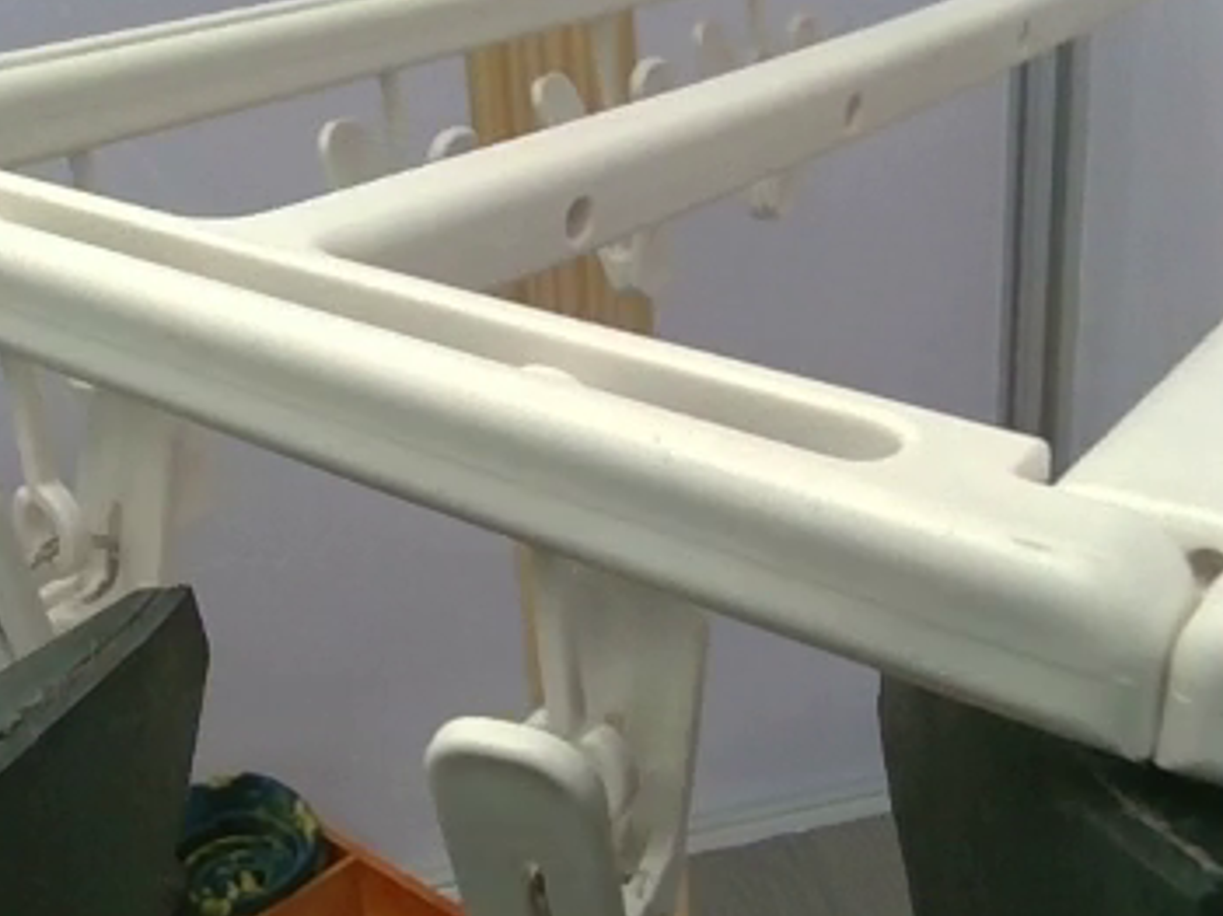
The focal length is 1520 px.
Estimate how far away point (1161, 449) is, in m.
0.112
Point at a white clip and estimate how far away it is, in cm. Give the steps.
Pixel: (560, 791)
Endpoints: (442, 819), (686, 842)
Size in the image = √((686 - 442)² + (842 - 819)²) = 245 px
Real size ≈ 2.3 cm
Distance = focal length × real size / size in the image = 1520 × 2.3 / 245 = 14.3 cm
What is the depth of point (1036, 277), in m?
0.802
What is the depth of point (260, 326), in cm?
13.1
